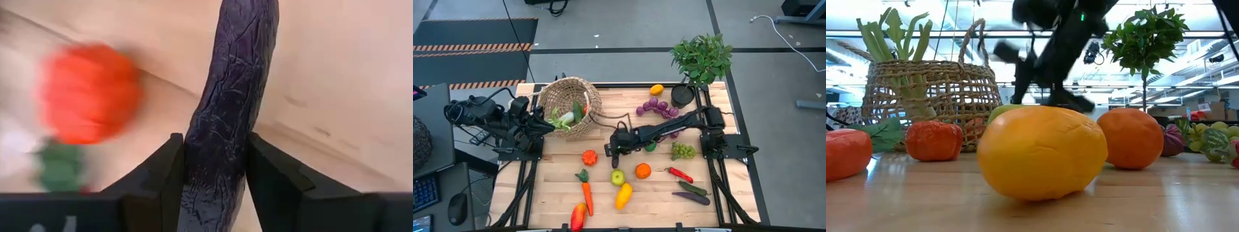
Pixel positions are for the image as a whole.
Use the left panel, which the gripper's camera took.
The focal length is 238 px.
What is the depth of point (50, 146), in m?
0.23
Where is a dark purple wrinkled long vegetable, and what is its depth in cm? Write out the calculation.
Location: (236, 78)
Endpoints: (201, 95), (258, 107)
Size in pixels = √((258 − 201)² + (107 − 95)²) = 58 px
Real size ≈ 2.3 cm
Depth = focal length × real size ÷ size in pixels = 238 × 2.3 ÷ 58 = 9.4 cm
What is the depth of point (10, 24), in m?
0.30
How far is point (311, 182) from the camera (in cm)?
6.2
